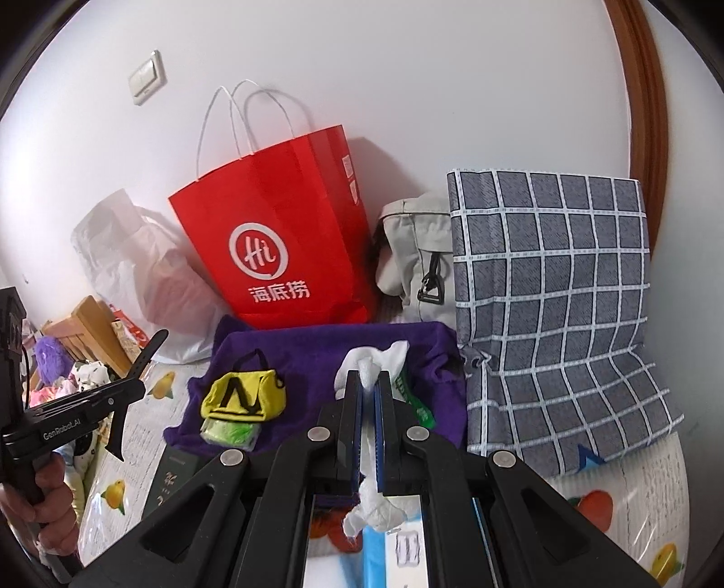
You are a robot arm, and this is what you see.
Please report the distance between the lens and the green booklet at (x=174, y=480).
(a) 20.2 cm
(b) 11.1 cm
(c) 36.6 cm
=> a
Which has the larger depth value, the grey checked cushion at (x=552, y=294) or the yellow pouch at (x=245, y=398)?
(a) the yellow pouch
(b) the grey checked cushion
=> a
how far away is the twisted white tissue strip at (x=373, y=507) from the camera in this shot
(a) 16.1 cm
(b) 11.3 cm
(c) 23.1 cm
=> b
